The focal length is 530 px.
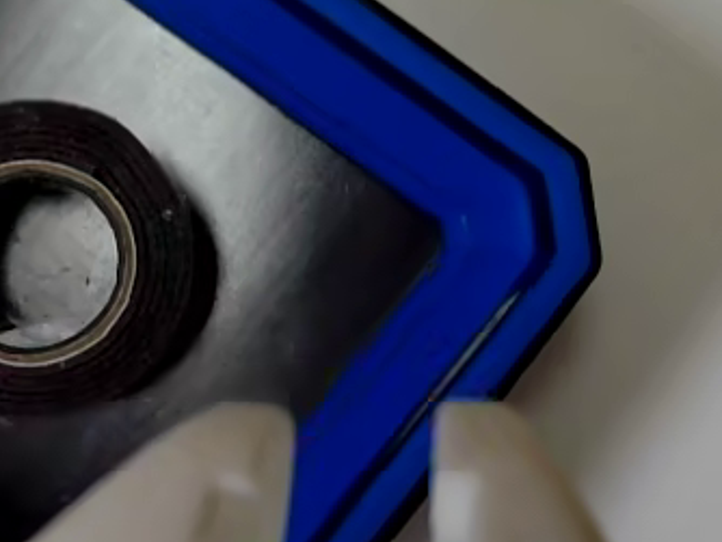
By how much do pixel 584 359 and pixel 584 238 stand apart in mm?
55

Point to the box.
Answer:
[500, 242]

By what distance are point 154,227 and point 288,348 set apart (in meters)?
0.05

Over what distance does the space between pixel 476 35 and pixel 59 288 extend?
0.499 ft

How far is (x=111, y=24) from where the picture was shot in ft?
0.54

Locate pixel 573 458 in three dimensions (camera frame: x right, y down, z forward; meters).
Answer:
(0.068, 0.060, 0.169)

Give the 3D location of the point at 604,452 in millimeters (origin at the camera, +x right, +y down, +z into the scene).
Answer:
(77, 58, 170)

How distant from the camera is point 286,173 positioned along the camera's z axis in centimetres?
16.7

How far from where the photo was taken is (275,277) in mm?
165

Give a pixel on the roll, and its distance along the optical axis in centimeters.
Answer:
(161,309), 14.9 centimeters

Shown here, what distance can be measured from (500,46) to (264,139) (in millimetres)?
80

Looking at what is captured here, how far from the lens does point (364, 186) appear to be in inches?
6.60

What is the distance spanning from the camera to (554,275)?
13.3cm

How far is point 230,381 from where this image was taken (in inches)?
6.44

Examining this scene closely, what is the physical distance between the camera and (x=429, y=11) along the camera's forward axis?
17.1 centimetres

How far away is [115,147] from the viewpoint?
0.14 metres
